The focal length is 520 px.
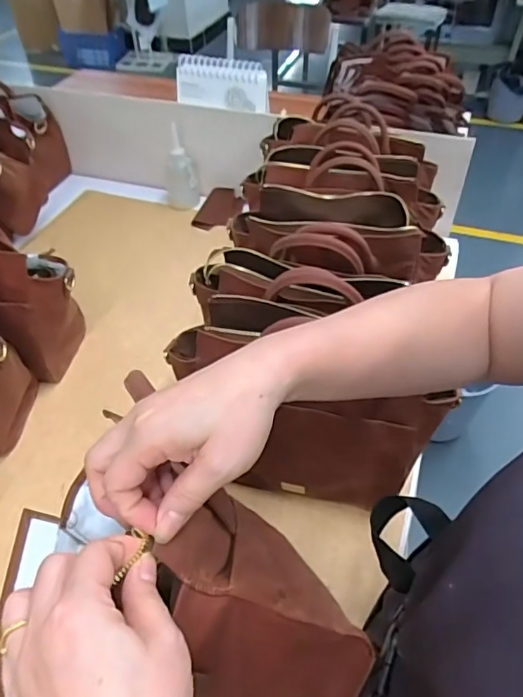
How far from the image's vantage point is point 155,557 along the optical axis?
0.918 ft

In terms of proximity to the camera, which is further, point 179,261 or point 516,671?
point 179,261

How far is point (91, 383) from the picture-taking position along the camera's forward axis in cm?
75.3

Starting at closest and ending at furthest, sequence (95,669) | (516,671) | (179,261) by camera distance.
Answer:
(516,671) < (95,669) < (179,261)

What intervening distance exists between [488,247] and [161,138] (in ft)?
5.28

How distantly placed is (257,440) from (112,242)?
767 millimetres

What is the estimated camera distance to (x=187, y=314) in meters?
0.86

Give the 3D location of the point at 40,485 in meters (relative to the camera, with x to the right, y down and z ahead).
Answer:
(-0.274, 0.170, 0.637)

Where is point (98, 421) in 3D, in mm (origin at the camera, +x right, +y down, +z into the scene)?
(-220, 99, 694)

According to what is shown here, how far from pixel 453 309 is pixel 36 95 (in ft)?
3.19

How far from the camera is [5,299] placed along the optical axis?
0.65m

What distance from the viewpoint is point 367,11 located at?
246.5cm

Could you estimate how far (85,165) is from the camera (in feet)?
3.71

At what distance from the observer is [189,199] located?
105.8 centimetres

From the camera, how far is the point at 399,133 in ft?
2.77

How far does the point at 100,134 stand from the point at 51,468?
28.26 inches

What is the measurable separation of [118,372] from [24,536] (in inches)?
14.36

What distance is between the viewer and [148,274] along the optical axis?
939mm

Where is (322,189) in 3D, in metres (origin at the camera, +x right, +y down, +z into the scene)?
(0.084, -0.220, 0.719)

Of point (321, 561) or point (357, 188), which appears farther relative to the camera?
point (357, 188)

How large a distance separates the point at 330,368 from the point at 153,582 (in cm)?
15.3

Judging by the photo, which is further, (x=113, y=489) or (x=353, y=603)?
(x=353, y=603)

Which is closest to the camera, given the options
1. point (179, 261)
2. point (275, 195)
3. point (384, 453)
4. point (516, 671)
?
point (516, 671)
